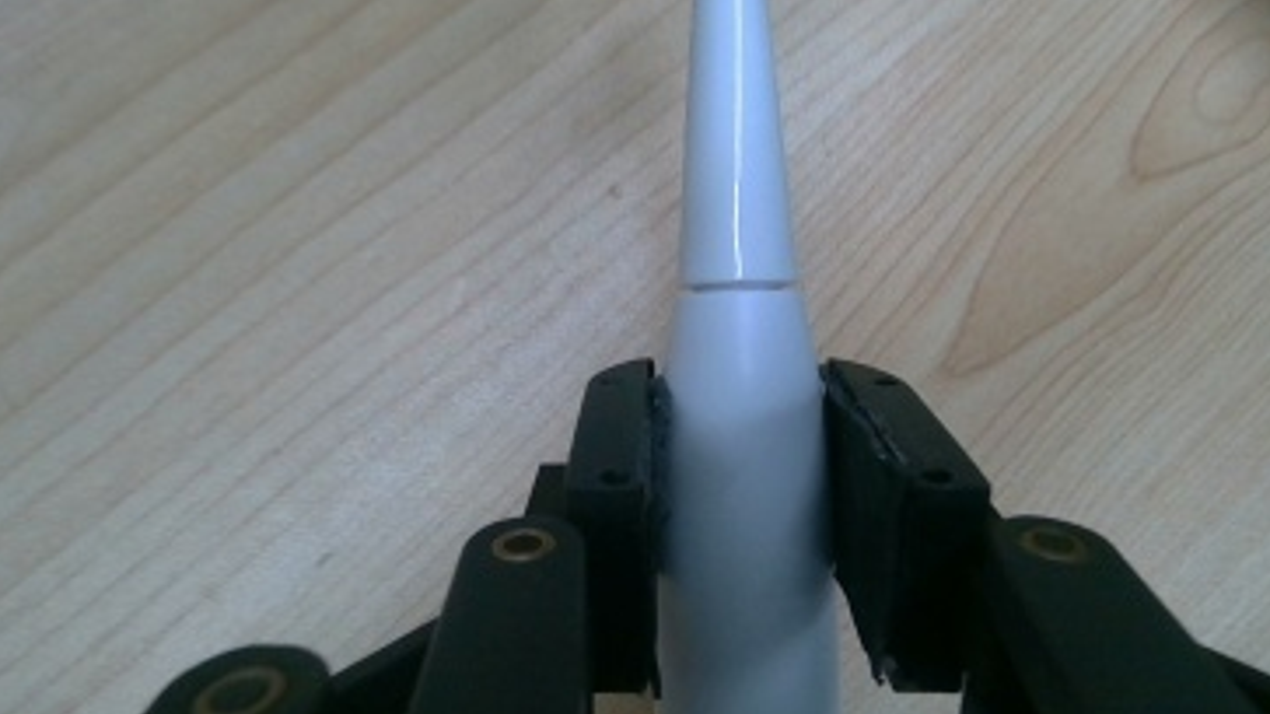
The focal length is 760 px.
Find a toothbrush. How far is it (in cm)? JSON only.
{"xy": [746, 712], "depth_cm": 8.6}
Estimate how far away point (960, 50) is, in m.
0.146
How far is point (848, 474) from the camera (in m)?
0.090
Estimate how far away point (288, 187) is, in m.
0.131
